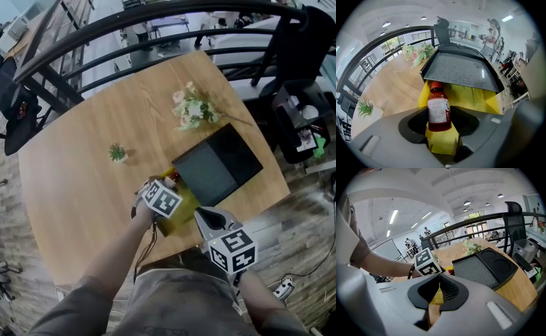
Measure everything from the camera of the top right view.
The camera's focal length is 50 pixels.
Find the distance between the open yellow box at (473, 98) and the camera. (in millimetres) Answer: About 130 mm.
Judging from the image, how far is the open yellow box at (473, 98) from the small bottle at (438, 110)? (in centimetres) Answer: About 11.8 cm.
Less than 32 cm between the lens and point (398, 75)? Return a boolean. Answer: True
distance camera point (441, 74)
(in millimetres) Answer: About 113 mm.
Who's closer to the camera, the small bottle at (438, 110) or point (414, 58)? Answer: The small bottle at (438, 110).
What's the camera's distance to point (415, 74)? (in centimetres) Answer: About 20.4 cm.
